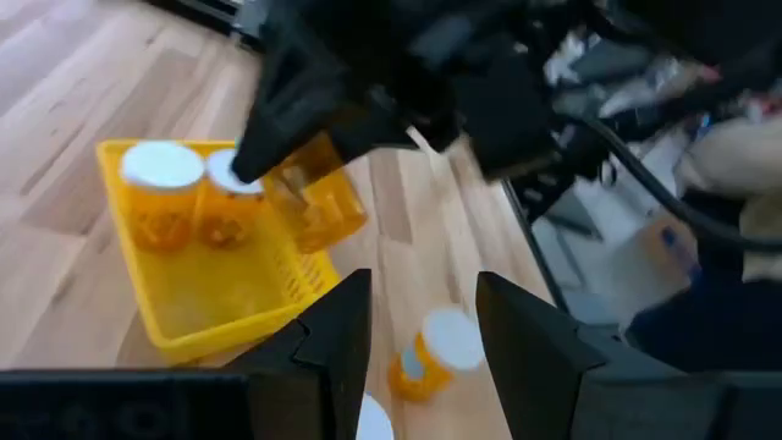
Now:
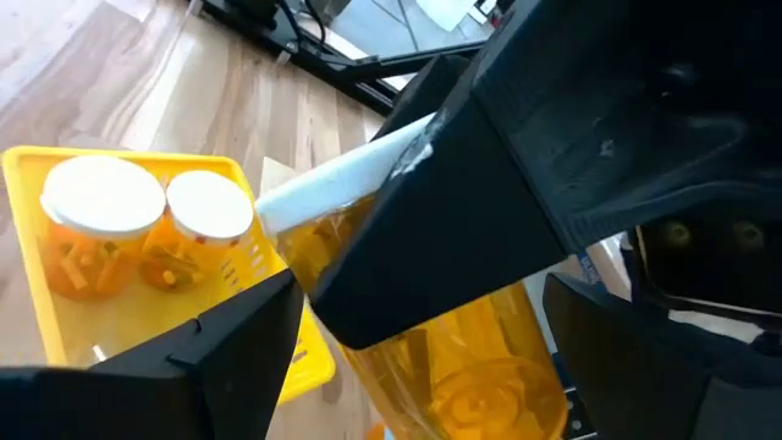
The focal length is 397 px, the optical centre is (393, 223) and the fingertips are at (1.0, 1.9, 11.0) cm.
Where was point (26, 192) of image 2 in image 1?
[110, 170]
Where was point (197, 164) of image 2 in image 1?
[231, 144]
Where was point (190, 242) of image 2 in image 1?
[224, 199]
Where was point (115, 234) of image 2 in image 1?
[169, 191]
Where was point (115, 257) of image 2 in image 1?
[177, 222]
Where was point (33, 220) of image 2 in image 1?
[118, 193]
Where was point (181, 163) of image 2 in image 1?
[219, 144]
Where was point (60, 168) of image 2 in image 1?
[131, 150]
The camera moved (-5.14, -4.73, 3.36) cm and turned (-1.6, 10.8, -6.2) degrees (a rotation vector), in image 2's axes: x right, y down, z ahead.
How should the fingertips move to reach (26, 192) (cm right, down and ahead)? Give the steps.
Match in image 1: (110, 170)
Lens distortion: small
Corrected for the turn = (110, 170) rotated by (1.6, -10.8, 6.2) degrees = (-14, 108)
Shift in y = 108 − 192 = -84 px
Pixels from centre = 108 − 223 = -115 px
Depth = (focal length × move down − pixels from centre × move ahead) / shift = (397 × (-4.73) − (-115) × 3.36) / (-84) = (-1877.81 − (-386.4)) / (-84) = -1491.41 / (-84) = 17.8 cm
Right of the camera ≈ -16.7 cm
Down from the camera ≈ -1.4 cm
Offset = (right, down, depth) − fingertips = (-16.7, -1.4, 17.8) − (1.0, 1.9, 11.0) = (-17.7, -3.3, 6.8) cm
Would the fingertips close on that exact spot? no
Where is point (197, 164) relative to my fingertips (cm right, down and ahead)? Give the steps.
Match in image 1: (231, 144)
Lens distortion: small
Corrected for the turn = (231, 144) rotated by (1.6, -10.8, 6.2) degrees = (145, 100)
Shift in y = 100 − 164 = -64 px
Pixels from centre = 100 − 223 = -123 px
Depth = (focal length × move down − pixels from centre × move ahead) / shift = (397 × (-4.73) − (-123) × 3.36) / (-64) = (-1877.81 − (-413.28)) / (-64) = -1464.53 / (-64) = 22.9 cm
Right of the camera ≈ -11.4 cm
Down from the camera ≈ -3.5 cm
Offset = (right, down, depth) − fingertips = (-11.4, -3.5, 22.9) − (1.0, 1.9, 11.0) = (-12.4, -5.4, 11.9) cm
Would the fingertips close on that exact spot? no
